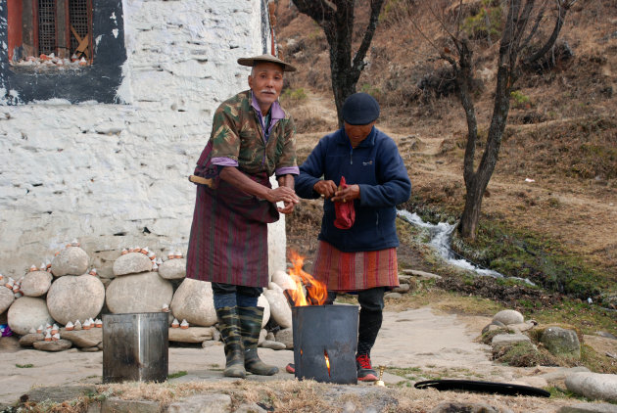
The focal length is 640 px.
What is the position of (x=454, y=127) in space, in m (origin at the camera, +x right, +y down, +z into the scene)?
(4.08, -2.20, 17.92)

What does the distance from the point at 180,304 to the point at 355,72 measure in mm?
6104

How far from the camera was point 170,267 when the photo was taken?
5.90 metres

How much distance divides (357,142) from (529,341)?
2.59 m

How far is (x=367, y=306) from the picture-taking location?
12.6 feet

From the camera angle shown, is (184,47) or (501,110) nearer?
(184,47)

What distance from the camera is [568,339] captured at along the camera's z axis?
5430mm

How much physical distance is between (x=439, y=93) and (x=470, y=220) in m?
9.96

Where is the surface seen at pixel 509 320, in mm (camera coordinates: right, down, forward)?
(2032, 1152, 6488)

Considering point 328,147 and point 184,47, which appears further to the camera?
point 184,47

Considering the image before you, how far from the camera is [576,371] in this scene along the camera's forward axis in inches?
175

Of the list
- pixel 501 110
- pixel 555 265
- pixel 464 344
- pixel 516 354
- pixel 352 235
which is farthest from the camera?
pixel 501 110

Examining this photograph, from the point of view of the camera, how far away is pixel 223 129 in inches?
146

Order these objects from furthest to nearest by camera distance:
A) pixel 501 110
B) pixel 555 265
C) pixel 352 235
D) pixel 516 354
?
pixel 501 110 > pixel 555 265 > pixel 516 354 > pixel 352 235

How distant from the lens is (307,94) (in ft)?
79.7

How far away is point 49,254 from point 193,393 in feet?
11.6

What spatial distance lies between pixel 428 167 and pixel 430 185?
4.28 feet

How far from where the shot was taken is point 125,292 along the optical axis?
5.79 meters

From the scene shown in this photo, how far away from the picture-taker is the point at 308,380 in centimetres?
326

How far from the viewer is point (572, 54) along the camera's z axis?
64.7ft

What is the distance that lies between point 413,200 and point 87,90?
8.30 meters

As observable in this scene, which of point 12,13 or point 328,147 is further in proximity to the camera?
point 12,13

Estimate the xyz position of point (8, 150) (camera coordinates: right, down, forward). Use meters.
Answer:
(-2.81, -0.53, 6.01)
